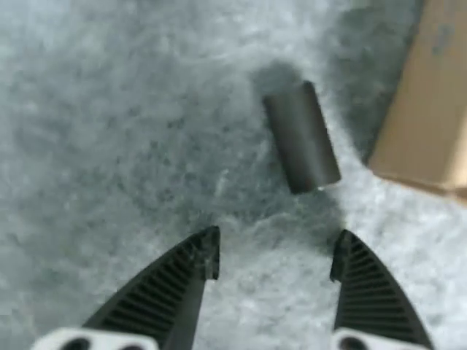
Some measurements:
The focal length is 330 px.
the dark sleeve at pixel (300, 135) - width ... 0.017m
